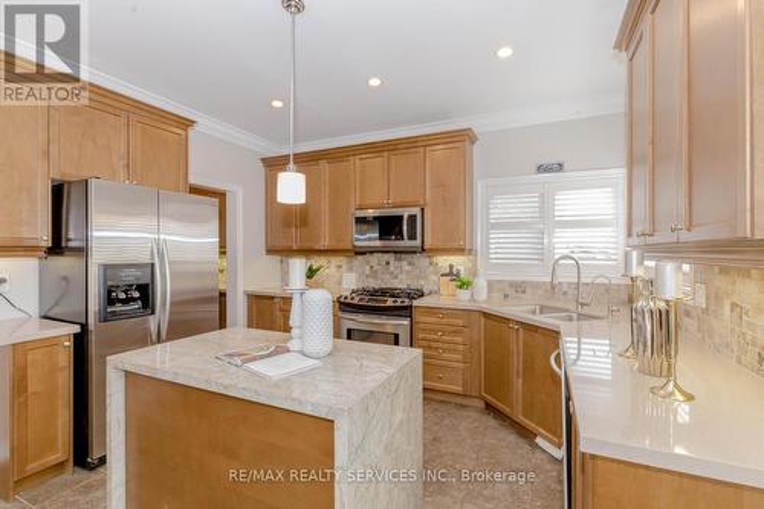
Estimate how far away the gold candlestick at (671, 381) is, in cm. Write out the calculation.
Opposite edges: (666, 299), (683, 402)
Physical span ≈ 36.1 cm
Apparent span = √((683 − 666)² + (402 − 299)²) = 104 px
Focal length ≈ 370 px
Depth = focal length × physical span / apparent span = 370 × 36.1 / 104 = 128.4 cm
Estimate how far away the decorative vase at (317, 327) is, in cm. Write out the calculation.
Opposite edges: (317, 288), (317, 358)
Physical span ≈ 31.1 cm
Apparent span = 358 − 288 = 70 px
Depth = focal length × physical span / apparent span = 370 × 31.1 / 70 = 164.4 cm
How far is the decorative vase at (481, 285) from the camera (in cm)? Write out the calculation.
Opposite edges: (480, 272), (479, 301)
Physical span ≈ 27.7 cm
Apparent span = √((480 − 479)² + (301 − 272)²) = 29 px
Depth = focal length × physical span / apparent span = 370 × 27.7 / 29 = 353.4 cm
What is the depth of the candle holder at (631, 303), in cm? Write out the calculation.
Opposite edges: (637, 276), (626, 358)
Physical span ≈ 37.3 cm
Apparent span = √((637 − 626)² + (358 − 276)²) = 83 px
Depth = focal length × physical span / apparent span = 370 × 37.3 / 83 = 166.3 cm
